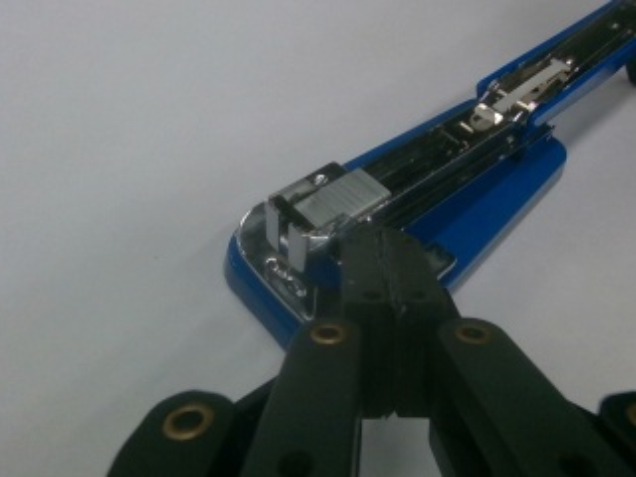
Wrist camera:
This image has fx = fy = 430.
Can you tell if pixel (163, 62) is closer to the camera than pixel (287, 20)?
Yes
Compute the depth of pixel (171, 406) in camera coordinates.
0.061 m
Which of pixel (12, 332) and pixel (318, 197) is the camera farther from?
Pixel (12, 332)
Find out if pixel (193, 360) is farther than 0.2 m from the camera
No
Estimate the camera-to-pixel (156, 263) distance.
0.135 m
